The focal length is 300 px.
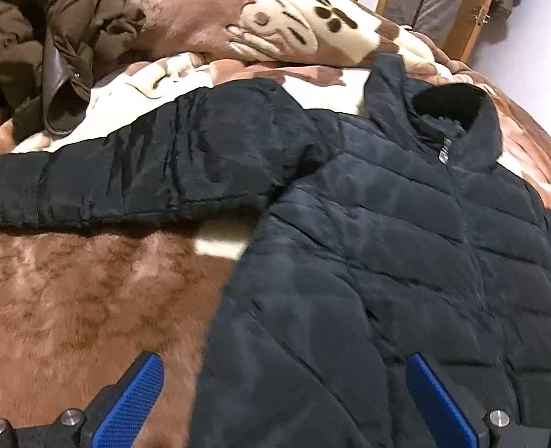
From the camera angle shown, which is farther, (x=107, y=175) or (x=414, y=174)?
(x=414, y=174)

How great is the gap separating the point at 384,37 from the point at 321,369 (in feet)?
2.63

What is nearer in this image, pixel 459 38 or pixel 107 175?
pixel 107 175

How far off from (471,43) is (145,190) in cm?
243.1

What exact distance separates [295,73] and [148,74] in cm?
29.2

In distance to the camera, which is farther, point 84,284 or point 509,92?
point 509,92

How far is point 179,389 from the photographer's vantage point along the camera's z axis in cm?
16.4

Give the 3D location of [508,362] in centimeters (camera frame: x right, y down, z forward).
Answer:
(20.5, 11.2, 18.3)

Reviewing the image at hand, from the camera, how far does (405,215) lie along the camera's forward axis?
0.950 feet

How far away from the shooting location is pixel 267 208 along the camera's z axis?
26.4 cm

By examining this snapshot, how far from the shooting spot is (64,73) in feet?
1.08

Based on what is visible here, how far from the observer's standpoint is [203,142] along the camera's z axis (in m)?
0.28

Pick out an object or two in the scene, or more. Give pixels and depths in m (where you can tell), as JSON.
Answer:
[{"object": "crumpled brown jacket", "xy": [38, 37]}, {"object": "black quilted hooded jacket", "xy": [410, 243], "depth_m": 0.263}]

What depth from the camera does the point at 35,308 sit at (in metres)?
0.18

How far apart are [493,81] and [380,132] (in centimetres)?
240.0

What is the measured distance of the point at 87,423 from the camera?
57 millimetres

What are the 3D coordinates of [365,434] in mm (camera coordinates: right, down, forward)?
(52, 119, 137)

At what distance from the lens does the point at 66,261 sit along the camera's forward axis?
218 mm
